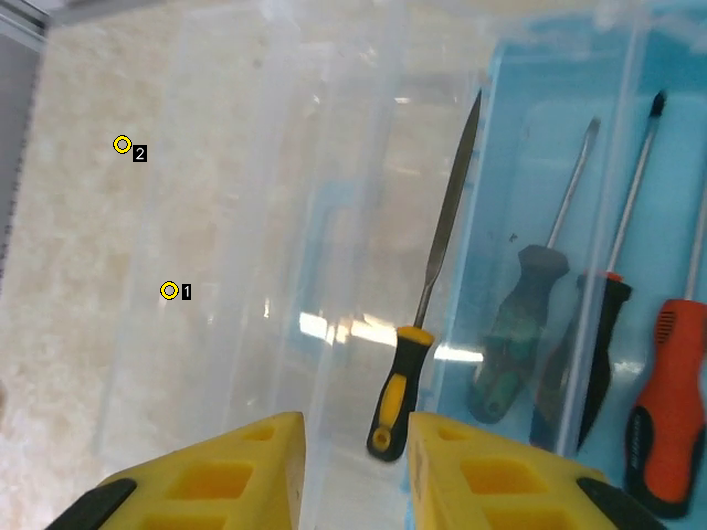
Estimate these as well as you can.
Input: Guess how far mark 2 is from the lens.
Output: Approximately 17.3 inches
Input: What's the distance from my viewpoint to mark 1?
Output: Approximately 15.2 inches
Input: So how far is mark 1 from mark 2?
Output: Approximately 6.8 inches
